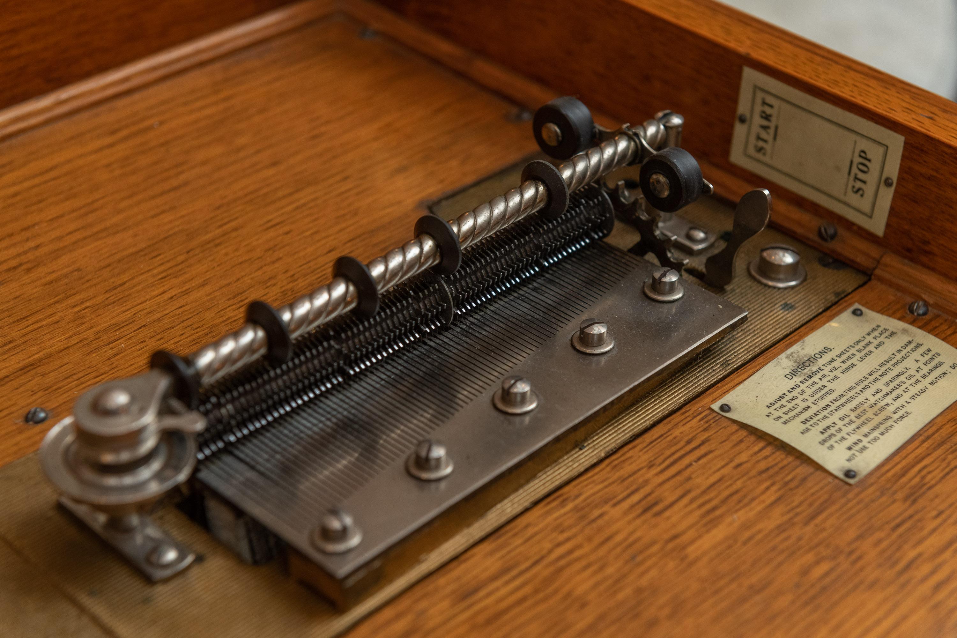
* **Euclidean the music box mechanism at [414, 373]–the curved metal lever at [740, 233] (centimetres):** 14.0
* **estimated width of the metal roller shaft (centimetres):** 1.0
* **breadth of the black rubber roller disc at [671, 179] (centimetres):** 2.4
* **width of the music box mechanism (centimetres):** 9.7
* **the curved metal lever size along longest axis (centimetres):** 4.2
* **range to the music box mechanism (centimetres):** 59.4
